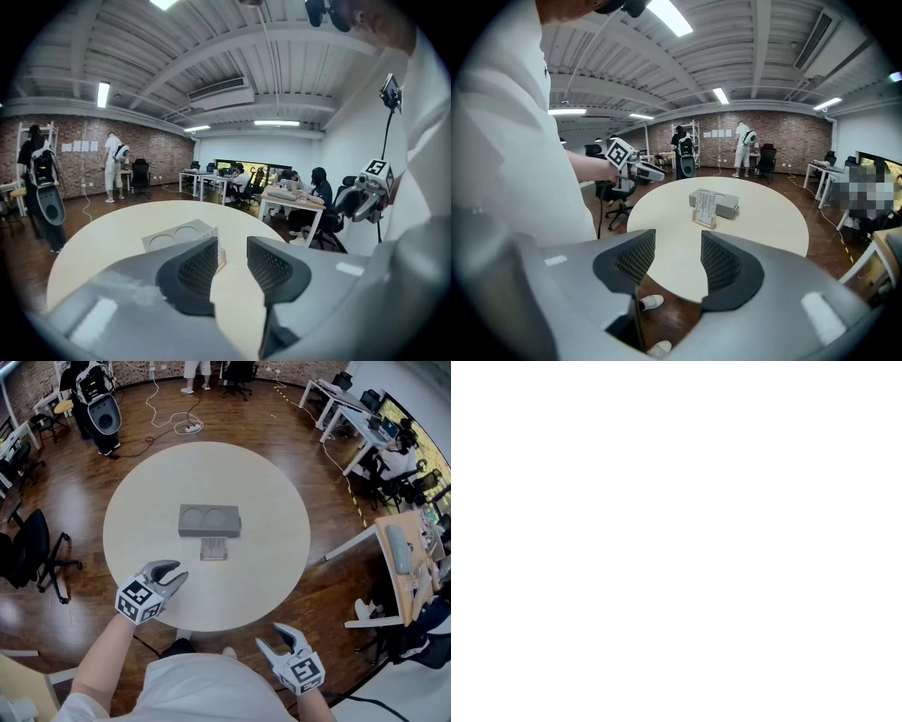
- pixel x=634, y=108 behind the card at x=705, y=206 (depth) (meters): 3.3
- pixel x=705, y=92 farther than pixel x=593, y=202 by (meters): 0.7
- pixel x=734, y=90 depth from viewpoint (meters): 2.1
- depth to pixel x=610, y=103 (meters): 3.0
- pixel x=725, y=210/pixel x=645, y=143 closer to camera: pixel x=725, y=210
